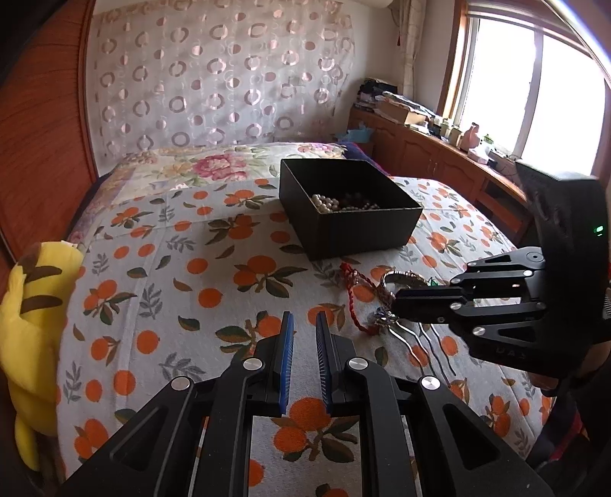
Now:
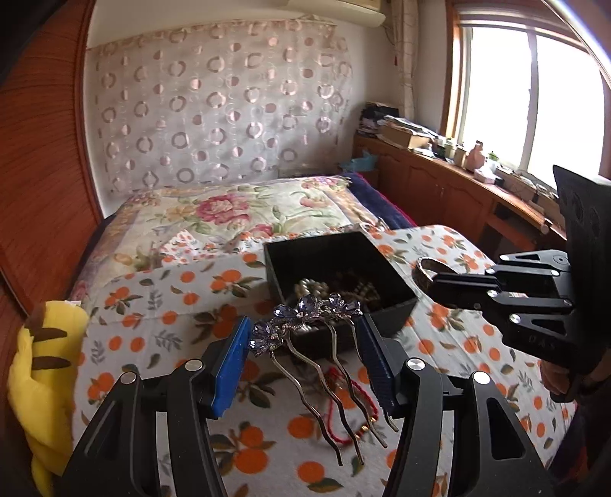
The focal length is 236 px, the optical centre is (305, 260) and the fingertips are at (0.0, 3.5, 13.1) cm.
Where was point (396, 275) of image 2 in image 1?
[402, 191]
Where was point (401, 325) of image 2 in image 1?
[406, 241]
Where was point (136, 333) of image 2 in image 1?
[145, 241]
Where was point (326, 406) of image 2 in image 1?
[345, 296]
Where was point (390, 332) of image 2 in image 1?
[396, 243]
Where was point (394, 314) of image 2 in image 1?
[403, 217]
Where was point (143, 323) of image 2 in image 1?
[153, 232]
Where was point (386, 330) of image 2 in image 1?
[393, 240]
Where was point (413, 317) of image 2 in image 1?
[415, 238]
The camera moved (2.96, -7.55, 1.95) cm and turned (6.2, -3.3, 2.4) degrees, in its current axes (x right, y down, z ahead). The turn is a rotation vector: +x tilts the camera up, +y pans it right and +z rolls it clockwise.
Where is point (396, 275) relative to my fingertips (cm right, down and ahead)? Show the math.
Match in image 1: (402, 191)
Lens distortion: too large to triangulate
Depth: about 23.8 cm
Right of the camera: about 9.8 cm
Down from the camera: about 1.6 cm
Offset = (right, down, depth) - fingertips = (9.8, 1.6, 23.8) - (0.0, 3.5, 13.1) = (9.8, -1.9, 10.7) cm
Between the fingers? no
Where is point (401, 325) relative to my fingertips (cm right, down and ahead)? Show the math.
Match in image 1: (406, 241)
Lens distortion: too large to triangulate
Depth: about 23.2 cm
Right of the camera: about 10.4 cm
Down from the camera: about 7.0 cm
Offset = (right, down, depth) - fingertips = (10.4, 7.0, 23.2) - (0.0, 3.5, 13.1) = (10.4, 3.5, 10.1) cm
Between the fingers? no
